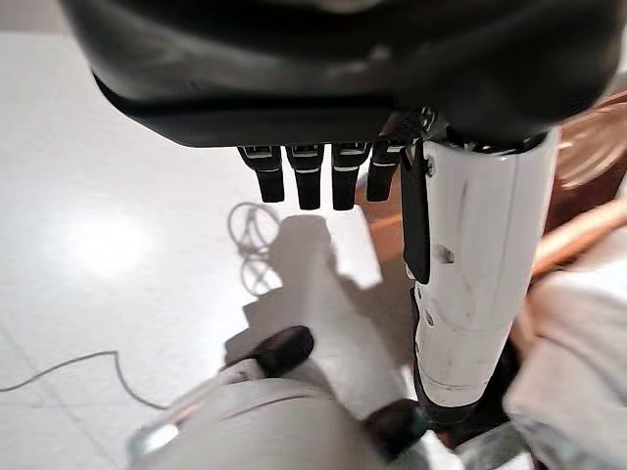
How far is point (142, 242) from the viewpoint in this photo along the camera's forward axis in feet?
1.90

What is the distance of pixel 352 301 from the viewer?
0.59 metres

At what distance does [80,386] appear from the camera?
527 millimetres

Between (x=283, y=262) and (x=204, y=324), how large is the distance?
0.575 ft

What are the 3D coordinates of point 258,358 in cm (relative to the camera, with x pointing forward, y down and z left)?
(53.2, 21.6, 11.1)

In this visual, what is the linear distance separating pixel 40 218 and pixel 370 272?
613 mm

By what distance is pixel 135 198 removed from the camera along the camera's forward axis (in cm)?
59.7

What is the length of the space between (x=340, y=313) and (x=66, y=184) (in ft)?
1.86

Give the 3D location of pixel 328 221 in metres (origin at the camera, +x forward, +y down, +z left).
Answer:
(0.622, -0.016, -0.009)

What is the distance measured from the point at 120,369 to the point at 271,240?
333 mm

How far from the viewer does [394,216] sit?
2.080ft

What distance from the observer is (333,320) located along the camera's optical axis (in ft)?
1.92

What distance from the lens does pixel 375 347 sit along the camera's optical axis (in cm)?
58.4

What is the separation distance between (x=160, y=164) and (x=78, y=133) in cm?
16.8

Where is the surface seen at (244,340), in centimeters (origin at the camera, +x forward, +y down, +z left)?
(56.2, 19.6, 14.1)

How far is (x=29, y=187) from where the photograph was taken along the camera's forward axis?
0.58m

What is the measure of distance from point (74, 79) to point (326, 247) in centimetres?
61.0

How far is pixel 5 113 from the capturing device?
60.9 cm
